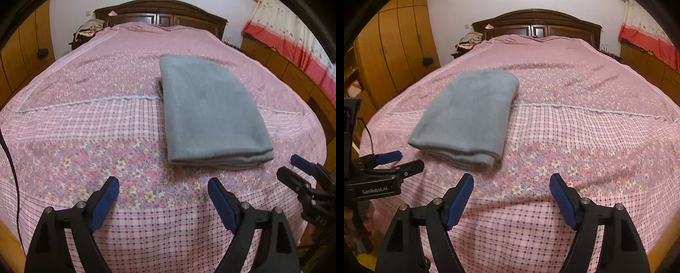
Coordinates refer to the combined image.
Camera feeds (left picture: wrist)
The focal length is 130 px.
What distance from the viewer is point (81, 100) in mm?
219

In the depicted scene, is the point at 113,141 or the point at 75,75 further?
the point at 75,75

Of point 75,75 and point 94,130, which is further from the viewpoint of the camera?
point 75,75

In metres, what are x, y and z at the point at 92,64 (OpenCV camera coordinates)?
(-0.232, -0.264, 0.325)

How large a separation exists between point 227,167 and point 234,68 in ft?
1.43

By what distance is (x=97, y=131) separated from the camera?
185mm

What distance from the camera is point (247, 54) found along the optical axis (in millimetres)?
1537

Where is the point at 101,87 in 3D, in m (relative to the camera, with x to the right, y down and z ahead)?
(-0.136, -0.128, 0.247)

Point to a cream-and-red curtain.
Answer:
[294, 35]

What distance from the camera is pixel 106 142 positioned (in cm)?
17.7

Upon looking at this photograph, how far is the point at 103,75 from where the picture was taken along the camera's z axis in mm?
278

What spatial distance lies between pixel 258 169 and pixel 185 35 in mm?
1385

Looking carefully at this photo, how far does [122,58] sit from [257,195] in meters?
0.50

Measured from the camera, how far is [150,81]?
264 mm

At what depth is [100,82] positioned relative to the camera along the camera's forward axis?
0.849 ft

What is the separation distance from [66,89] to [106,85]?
12.1 cm

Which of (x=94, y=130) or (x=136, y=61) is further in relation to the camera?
(x=136, y=61)

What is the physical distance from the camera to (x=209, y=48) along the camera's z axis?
57.7 centimetres
